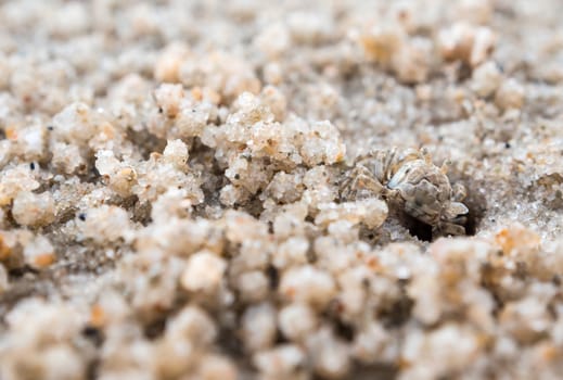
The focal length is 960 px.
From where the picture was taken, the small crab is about 8.5 cm away.
